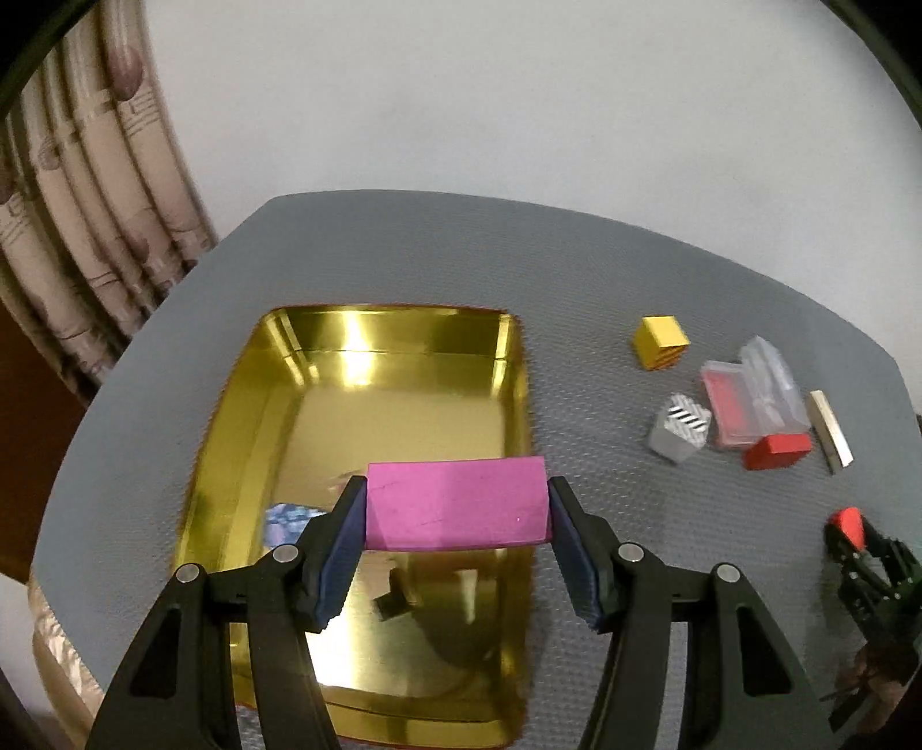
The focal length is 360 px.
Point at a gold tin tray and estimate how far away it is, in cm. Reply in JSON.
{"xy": [328, 392], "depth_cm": 24.6}
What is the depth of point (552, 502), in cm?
10.9
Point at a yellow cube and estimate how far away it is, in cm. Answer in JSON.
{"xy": [661, 342], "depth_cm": 23.3}
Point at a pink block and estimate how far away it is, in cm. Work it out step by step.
Pixel: (488, 503)
Endpoints: (454, 461), (458, 549)
Apparent size = sqrt((458 - 454)^2 + (549 - 461)^2) = 88 px
Real size: about 2.9 cm
Distance from the camera = focal length * real size / apparent size = 360 * 2.9 / 88 = 11.9 cm
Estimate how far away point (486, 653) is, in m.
0.152
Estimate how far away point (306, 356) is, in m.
0.261
